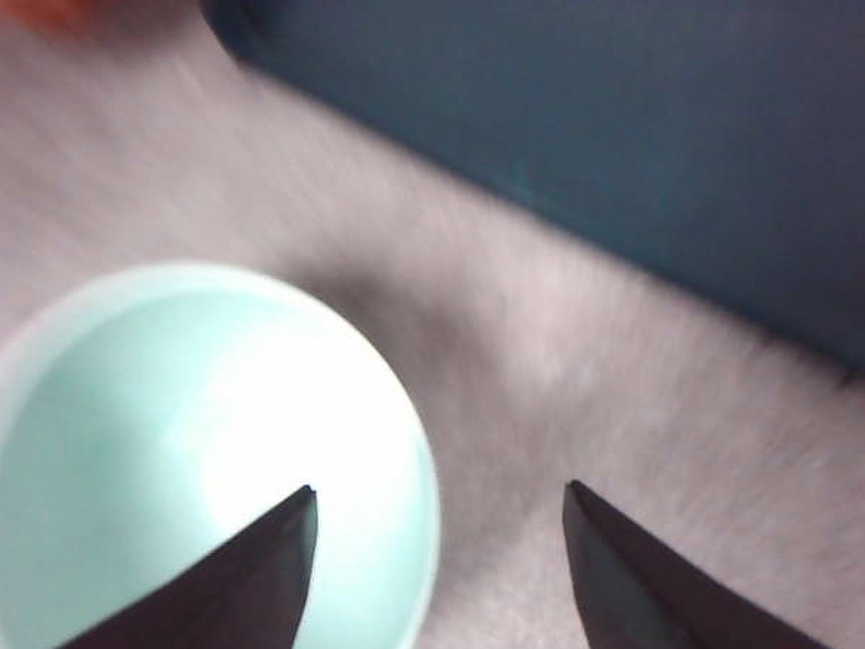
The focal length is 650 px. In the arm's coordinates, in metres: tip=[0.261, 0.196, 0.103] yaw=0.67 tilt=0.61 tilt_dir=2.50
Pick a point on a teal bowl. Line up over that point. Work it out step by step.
Teal bowl: pixel (173, 396)
Where the gripper would land: (488, 500)
Gap right in the image ≈ -0.095 m
Gap up in the image ≈ 0.031 m
Image right, in the arm's axes = (cos(yaw), sin(yaw)) = (cos(0.67), sin(0.67)) = (0.784, 0.621)
Image up, in the arm's axes = (-sin(yaw), cos(yaw)) = (-0.621, 0.784)
Move = gap right × image right + gap up × image up = -0.095 × (0.784, 0.621) + 0.031 × (-0.621, 0.784) = (-0.094, -0.035) m
Goal = tip + move = (0.261, 0.196) + (-0.094, -0.035) = (0.167, 0.161) m
Distance to move = √((-0.094)² + (-0.035)²) = 0.100 m
Lined up before the move (within 0.02 m)? 0.100 ≥ 0.02, so no
